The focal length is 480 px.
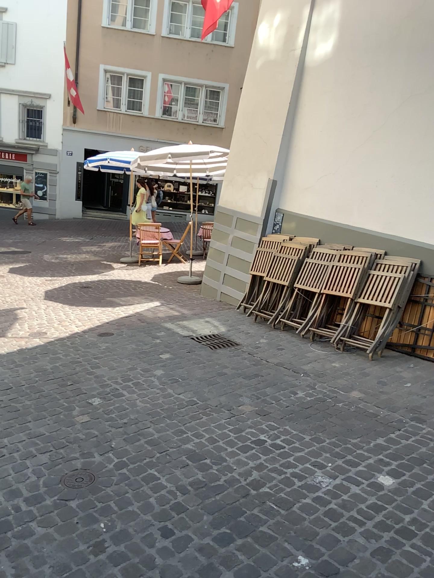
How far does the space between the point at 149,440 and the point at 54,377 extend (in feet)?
4.42

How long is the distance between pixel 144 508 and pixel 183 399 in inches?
50.1

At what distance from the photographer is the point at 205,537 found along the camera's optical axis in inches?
84.2

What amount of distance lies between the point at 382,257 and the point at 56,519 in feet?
12.8

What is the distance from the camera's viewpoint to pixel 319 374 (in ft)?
13.7

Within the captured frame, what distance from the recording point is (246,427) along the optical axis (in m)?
3.18

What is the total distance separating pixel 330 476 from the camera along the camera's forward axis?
260cm

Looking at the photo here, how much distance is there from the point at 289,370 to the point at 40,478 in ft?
7.63

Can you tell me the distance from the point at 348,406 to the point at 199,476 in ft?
4.65

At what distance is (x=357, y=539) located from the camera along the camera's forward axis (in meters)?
2.12

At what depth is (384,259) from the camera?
493cm

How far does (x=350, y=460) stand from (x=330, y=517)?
56 cm

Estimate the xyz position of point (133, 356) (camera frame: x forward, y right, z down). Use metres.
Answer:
(4.48, -0.79, 0.65)

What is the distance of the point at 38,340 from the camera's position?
191 inches

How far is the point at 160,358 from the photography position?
444 cm

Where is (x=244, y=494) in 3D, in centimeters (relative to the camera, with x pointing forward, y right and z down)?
(244, 13, 105)

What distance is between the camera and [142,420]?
10.6 ft

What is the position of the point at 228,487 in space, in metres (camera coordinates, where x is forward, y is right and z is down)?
(2.50, 0.05, 1.04)
